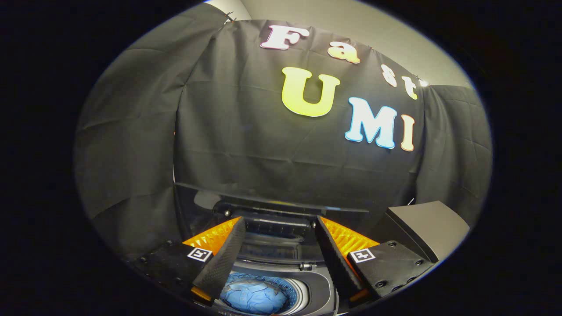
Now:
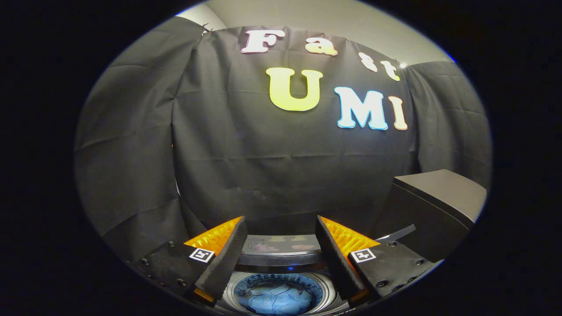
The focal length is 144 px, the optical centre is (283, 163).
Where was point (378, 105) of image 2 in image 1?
[389, 122]
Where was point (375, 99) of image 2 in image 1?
[388, 116]
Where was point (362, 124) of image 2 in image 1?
[370, 140]
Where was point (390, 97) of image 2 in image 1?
[403, 116]
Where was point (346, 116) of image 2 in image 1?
[355, 129]
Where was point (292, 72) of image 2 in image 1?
[309, 74]
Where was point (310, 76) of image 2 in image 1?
[326, 82]
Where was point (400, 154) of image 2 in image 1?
[400, 175]
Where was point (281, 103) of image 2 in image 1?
[291, 105]
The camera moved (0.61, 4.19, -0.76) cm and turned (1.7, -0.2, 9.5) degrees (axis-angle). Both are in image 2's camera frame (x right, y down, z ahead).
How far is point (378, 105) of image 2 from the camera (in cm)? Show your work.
Match in image 1: (389, 122)
Lens distortion: too large to triangulate
Estimated depth ≈ 72.9 cm
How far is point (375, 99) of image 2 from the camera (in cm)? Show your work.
Match in image 1: (388, 116)
Lens distortion: too large to triangulate
Estimated depth ≈ 72.1 cm
